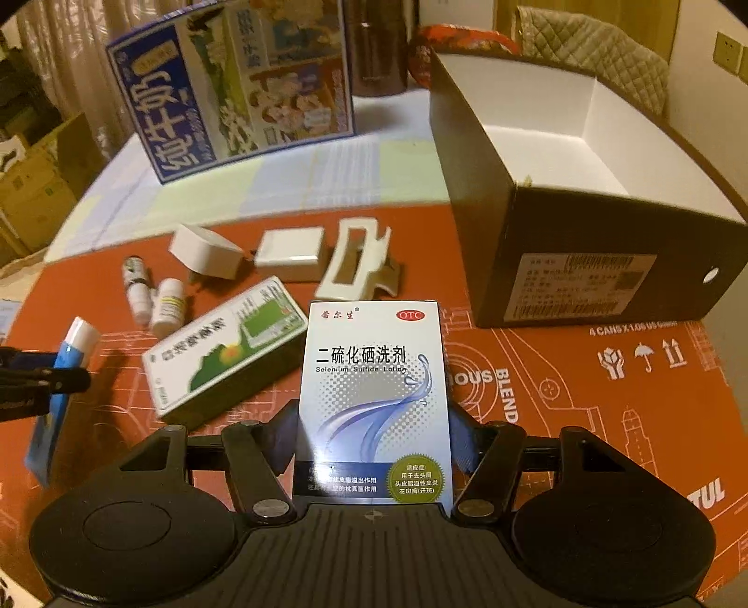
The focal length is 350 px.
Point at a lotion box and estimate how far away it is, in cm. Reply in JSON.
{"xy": [373, 398], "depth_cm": 12.8}
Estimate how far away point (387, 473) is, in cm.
11.5
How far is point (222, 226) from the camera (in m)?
0.327
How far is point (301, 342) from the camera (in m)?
0.215
